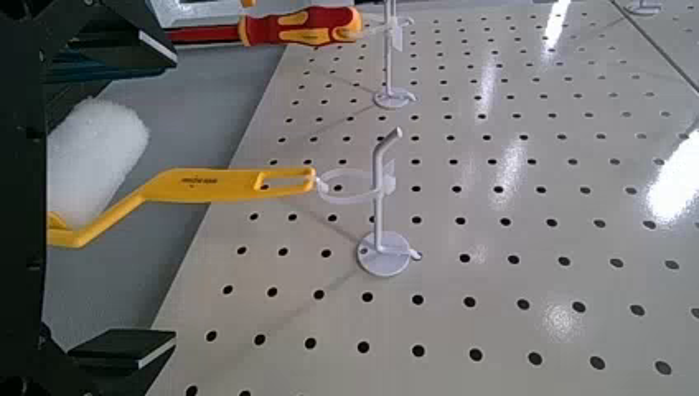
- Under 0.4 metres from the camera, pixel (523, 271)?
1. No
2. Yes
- 2
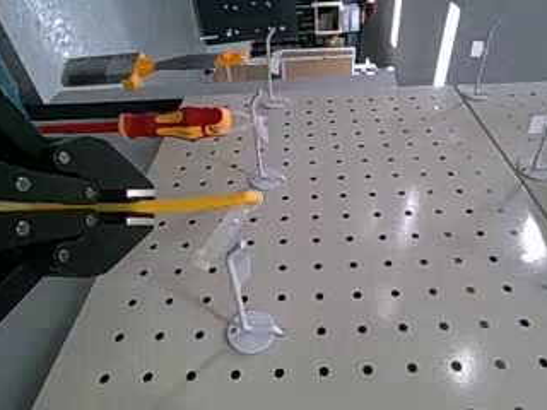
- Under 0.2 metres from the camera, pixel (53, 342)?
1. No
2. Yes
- 1
